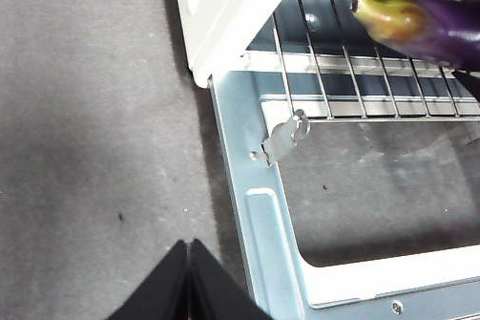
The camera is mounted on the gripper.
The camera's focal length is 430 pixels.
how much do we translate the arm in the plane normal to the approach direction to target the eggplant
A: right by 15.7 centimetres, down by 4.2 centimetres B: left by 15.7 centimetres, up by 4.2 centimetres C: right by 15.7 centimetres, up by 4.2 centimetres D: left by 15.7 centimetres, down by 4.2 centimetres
C
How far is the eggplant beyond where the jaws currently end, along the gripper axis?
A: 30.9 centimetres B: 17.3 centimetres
B
